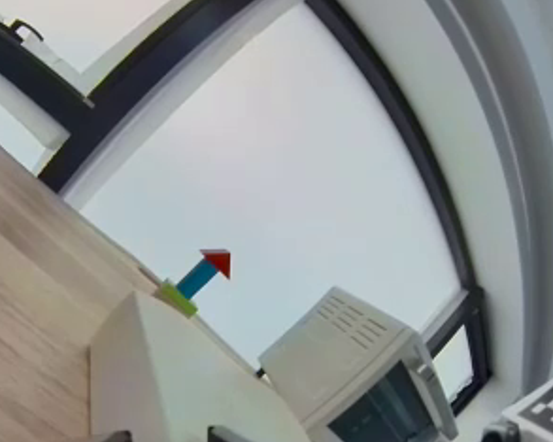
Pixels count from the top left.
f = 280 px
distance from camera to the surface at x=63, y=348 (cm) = 13
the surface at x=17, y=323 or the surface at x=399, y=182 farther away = surface at x=399, y=182
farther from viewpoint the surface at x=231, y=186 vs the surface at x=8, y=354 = surface at x=231, y=186
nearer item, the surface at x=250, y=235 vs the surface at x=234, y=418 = surface at x=234, y=418
